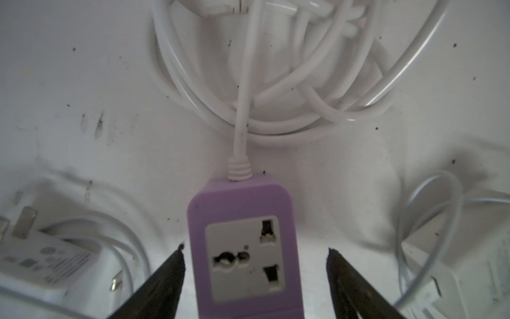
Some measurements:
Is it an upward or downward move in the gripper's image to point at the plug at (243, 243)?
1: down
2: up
2
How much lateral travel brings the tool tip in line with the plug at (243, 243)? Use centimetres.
0.4 cm to the left
